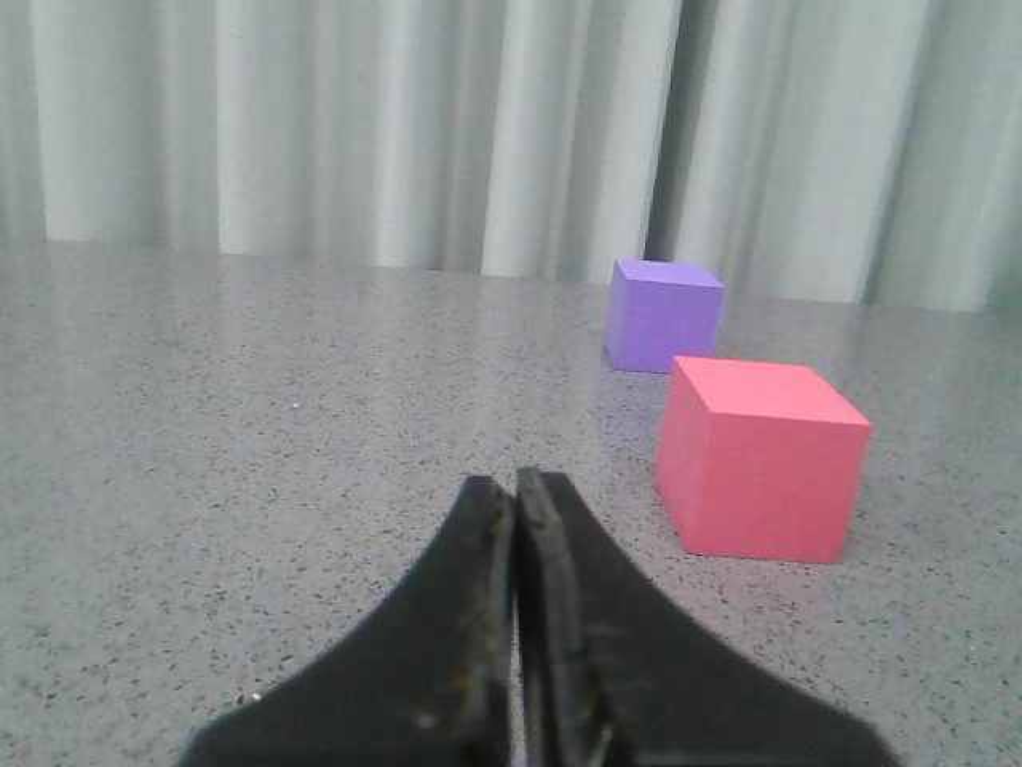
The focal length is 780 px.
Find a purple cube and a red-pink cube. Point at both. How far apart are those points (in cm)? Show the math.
Purple cube: at (663, 313), depth ≈ 48.5 cm
Red-pink cube: at (762, 457), depth ≈ 29.1 cm
Offset in the image plane ≈ 6.2 cm
Depth offset = 48.5 - 29.1 = 19.4 cm
Distance = sqrt(offset in the image plane^2 + depth offset^2) = sqrt(6.2^2 + 19.4^2) = 20.4 cm
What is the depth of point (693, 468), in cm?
30.2
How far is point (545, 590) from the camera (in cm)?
9.1
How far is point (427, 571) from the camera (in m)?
0.090
